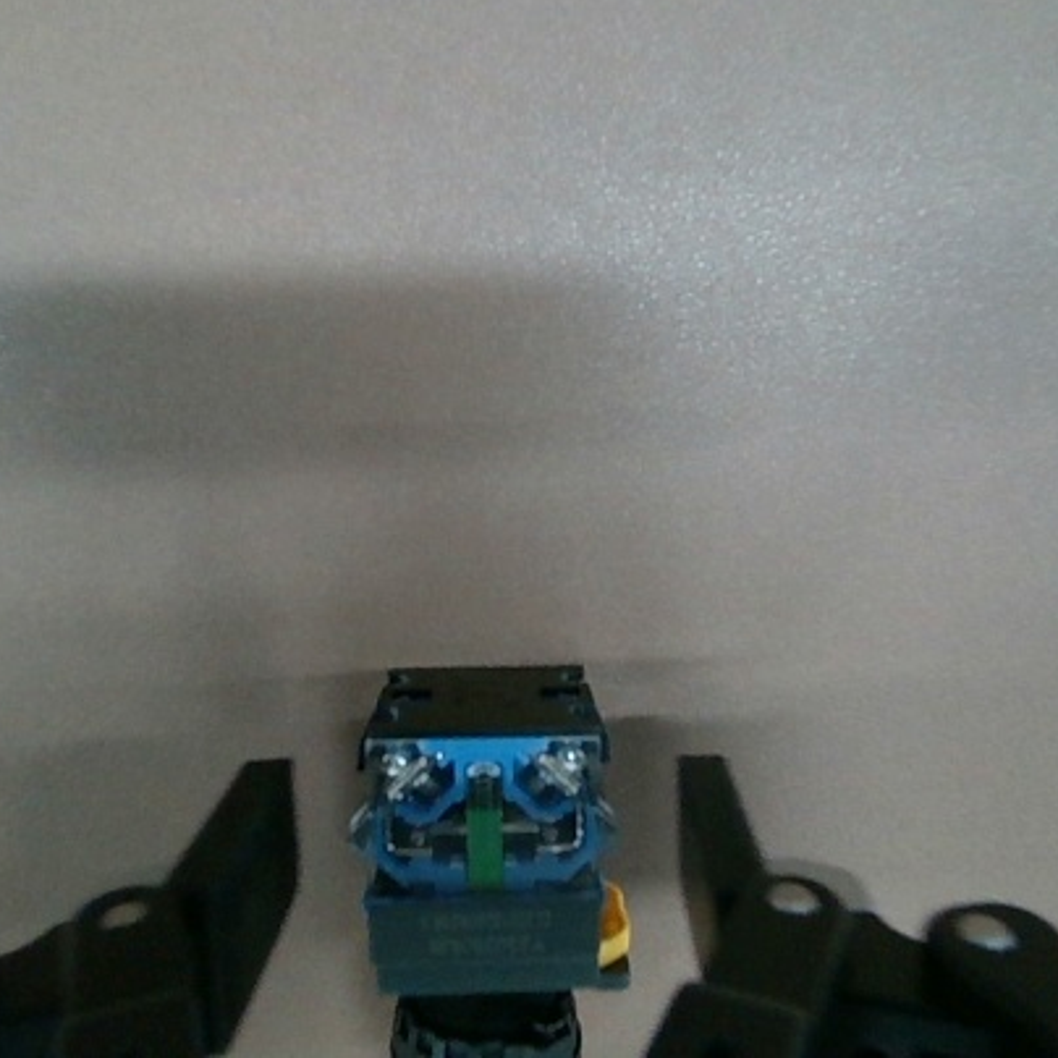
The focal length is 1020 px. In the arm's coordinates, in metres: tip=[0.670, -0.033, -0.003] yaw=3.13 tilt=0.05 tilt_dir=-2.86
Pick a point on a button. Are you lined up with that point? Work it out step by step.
Button: pixel (485, 852)
Where the gripper would land: (484, 802)
Offset right in the image ~ 0.001 m
Offset up in the image ~ 0.006 m, after correcting for the viewing angle (in raw pixels, the point is below the landing spot)
Image right, in the arm's axes = (cos(yaw), sin(yaw)) = (cos(3.13), sin(3.13)) = (-1.000, 0.012)
Image up, in the arm's axes = (-sin(yaw), cos(yaw)) = (-0.012, -1.000)
Move = offset right * image right + offset up * image up = 0.001 * (-1.000, 0.012) + 0.006 * (-0.012, -1.000) = (-0.001, -0.006) m
New position = tip + move = (0.670, -0.033) + (-0.001, -0.006) = (0.669, -0.039) m
Length of the move = sqrt((-0.001)**2 + (-0.006)**2) = 0.006 m
Lined up (within 0.02 m)? 0.006 < 0.02, so yes
